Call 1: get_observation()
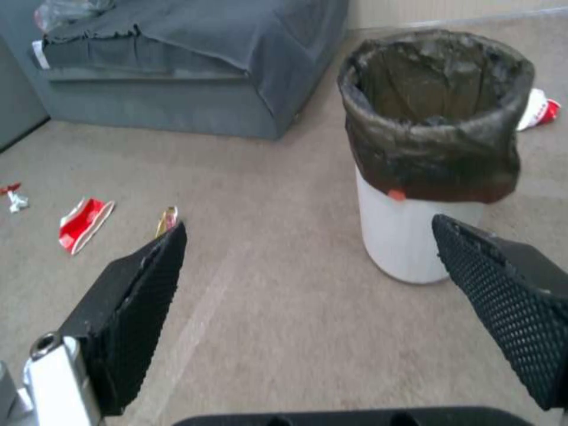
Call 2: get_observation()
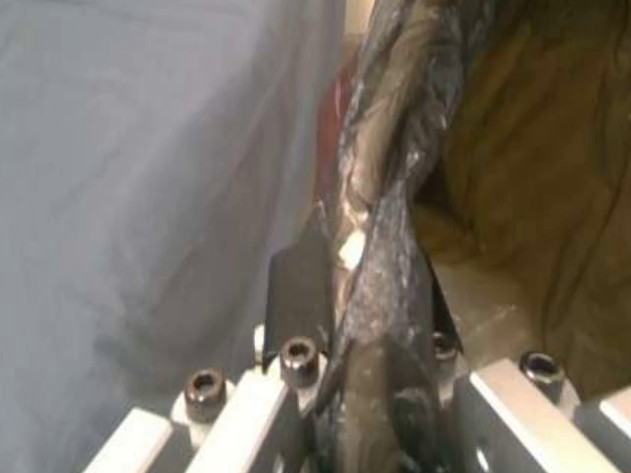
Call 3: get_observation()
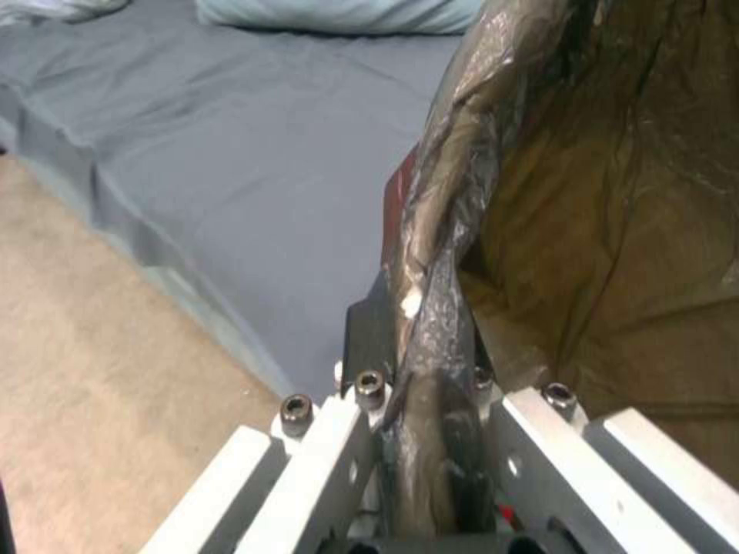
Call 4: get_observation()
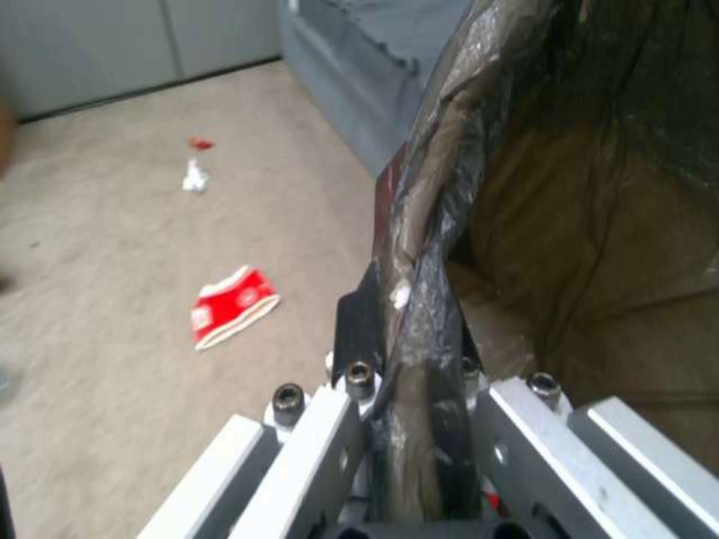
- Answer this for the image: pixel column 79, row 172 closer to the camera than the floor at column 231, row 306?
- no
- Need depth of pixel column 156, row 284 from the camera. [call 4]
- Pixel column 156, row 284 sits about 76.6 centimetres away.
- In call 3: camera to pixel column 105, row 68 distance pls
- It's 67.2 centimetres away.
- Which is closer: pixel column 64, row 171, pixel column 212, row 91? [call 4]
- I'd say pixel column 64, row 171.
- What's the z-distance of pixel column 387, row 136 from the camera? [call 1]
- About 38.3 centimetres.
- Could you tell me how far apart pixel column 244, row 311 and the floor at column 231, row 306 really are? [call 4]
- Estimated: 2.9 centimetres.
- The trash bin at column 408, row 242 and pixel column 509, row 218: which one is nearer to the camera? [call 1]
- The nearer one is the trash bin at column 408, row 242.
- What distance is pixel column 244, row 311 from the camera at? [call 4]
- 70.7 centimetres from the camera.
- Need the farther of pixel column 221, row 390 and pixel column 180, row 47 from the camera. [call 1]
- Pixel column 180, row 47, by depth.
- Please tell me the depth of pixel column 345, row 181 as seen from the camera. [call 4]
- Looks like 98.2 centimetres.
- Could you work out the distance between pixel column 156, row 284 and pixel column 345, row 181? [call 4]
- Roughly 48.7 centimetres in a straight line.
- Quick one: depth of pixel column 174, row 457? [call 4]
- 55.2 centimetres from the camera.
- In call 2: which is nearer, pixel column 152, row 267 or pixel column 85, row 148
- pixel column 152, row 267
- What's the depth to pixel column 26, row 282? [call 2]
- Looks like 31.2 centimetres.
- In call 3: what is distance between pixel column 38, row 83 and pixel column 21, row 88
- I'd say 2.4 centimetres.
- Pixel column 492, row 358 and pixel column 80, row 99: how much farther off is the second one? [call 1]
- My estimate is 90.1 centimetres.
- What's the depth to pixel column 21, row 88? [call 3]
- Somewhere near 62.8 centimetres.
